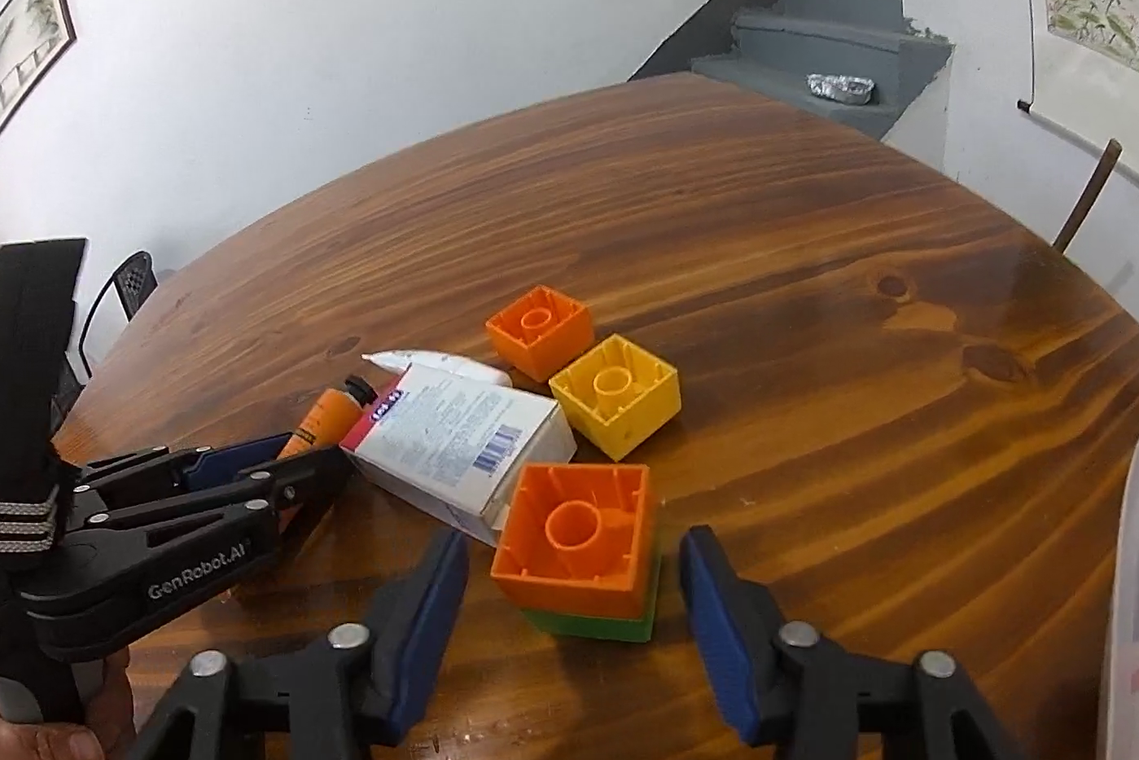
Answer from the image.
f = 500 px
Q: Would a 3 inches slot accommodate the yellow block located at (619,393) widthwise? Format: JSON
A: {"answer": true}
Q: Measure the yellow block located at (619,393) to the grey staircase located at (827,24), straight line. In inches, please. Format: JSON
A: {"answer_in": 62.5}
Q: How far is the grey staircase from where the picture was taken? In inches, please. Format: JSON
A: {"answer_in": 39.3}
